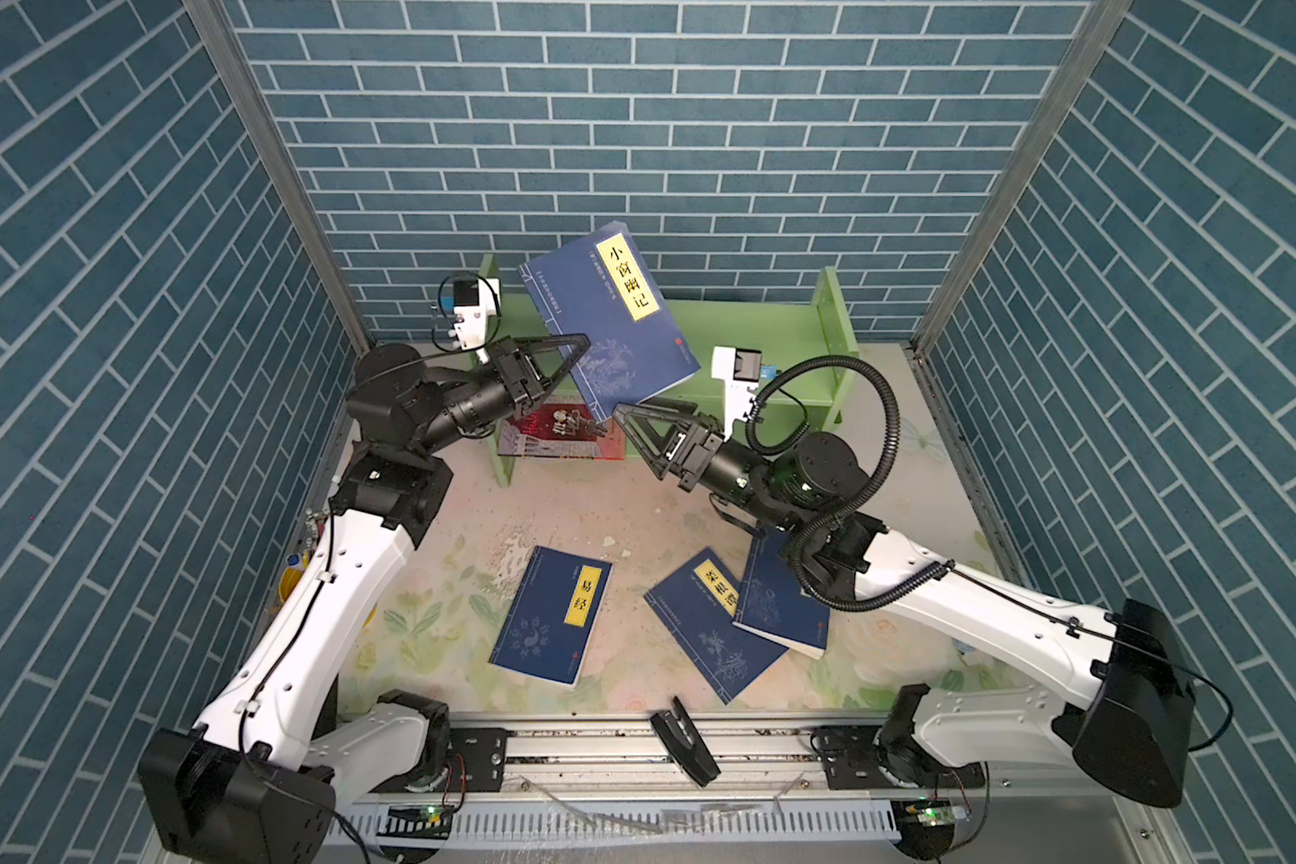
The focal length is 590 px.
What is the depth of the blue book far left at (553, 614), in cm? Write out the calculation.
Actual span: about 13.4 cm
Endpoints: (511, 602), (595, 626)
Span in the image = sqrt((595 - 511)^2 + (626 - 602)^2) = 87 px
Depth = focal length * actual span / span in the image = 590 * 13.4 / 87 = 90.9 cm
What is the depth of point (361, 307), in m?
1.21
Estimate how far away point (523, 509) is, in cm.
100.0
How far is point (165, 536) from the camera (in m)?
0.73
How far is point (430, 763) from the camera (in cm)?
66.6
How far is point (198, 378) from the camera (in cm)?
79.1
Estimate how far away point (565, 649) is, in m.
0.83
